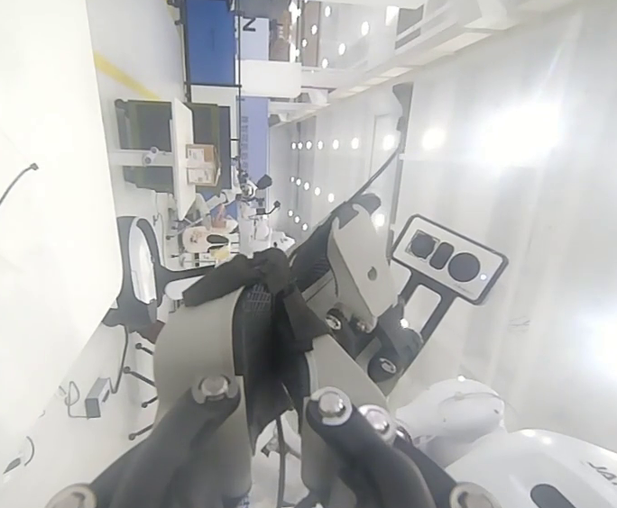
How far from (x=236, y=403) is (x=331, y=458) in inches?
0.95

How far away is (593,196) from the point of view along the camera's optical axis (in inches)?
149.59

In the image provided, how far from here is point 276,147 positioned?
673.6 centimetres

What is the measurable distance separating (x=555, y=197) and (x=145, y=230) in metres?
3.76

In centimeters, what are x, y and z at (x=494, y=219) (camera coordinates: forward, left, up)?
(465.7, -202.1, 32.5)

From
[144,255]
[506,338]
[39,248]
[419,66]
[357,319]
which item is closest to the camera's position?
[357,319]

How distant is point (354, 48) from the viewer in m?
6.49

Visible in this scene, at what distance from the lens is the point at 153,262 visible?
242.8 centimetres

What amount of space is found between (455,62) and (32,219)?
5876mm

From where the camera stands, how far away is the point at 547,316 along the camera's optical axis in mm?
4033

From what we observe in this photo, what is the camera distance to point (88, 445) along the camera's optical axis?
2089 millimetres

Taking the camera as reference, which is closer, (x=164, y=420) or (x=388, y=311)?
(x=164, y=420)

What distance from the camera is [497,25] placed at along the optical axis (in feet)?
15.46

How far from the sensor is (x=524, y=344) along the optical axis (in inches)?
165.15

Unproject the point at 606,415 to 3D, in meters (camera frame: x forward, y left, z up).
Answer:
(3.493, -2.549, -1.429)

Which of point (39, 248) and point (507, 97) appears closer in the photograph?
point (39, 248)

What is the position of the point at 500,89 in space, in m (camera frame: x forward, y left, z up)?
(4.785, -2.047, 1.719)

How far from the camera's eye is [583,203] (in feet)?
12.69

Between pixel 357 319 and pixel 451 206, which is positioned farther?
pixel 451 206

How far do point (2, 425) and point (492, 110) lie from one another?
5.33m

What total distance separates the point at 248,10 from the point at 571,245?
176.22 inches

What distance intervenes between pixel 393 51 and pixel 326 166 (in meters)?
1.80

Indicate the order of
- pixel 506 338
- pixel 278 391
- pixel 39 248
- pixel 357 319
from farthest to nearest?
pixel 506 338, pixel 39 248, pixel 357 319, pixel 278 391
